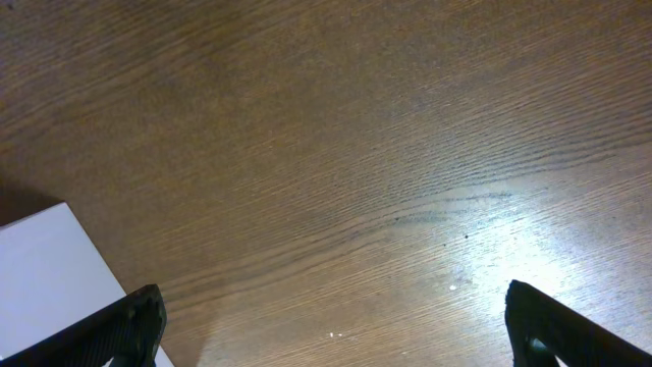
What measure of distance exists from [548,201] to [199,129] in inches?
10.27

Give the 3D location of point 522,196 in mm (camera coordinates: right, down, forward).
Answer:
(148, 10, 244)

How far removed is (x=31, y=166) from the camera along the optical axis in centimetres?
23.7

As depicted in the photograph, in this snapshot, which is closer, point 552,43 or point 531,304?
point 531,304

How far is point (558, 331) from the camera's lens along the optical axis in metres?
0.073

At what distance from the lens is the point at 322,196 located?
0.800ft

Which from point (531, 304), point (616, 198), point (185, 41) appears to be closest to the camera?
point (531, 304)

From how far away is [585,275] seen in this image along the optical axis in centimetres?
26.3

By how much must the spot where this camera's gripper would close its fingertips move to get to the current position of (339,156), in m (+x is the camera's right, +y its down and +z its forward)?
(0.012, -0.053, 0.141)

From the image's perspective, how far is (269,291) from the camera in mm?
266

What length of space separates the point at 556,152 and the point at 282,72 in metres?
0.202

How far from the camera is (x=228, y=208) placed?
0.246m

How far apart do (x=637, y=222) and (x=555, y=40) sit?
0.156 m

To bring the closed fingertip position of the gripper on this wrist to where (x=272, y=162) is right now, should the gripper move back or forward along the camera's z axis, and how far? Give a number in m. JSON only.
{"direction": "forward", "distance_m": 0.142}

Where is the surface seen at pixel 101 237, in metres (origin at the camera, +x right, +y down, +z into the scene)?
(-0.170, 0.042, 0.252)

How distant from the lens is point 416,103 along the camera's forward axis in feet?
0.741

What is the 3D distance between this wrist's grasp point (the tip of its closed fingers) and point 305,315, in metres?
0.194

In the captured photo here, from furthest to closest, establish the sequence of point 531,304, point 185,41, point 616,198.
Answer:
point 616,198
point 185,41
point 531,304

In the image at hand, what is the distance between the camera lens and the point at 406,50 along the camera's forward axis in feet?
0.710

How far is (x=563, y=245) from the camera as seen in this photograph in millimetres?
256

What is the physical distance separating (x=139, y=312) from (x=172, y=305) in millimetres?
213

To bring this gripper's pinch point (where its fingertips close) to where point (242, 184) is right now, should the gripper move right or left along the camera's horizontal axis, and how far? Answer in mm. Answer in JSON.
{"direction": "left", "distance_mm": 58}

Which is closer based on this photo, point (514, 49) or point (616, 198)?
point (514, 49)

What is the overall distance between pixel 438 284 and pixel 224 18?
0.820ft

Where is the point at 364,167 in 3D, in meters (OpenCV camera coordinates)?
(0.030, -0.010, 0.238)

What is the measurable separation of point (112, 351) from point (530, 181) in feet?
0.865
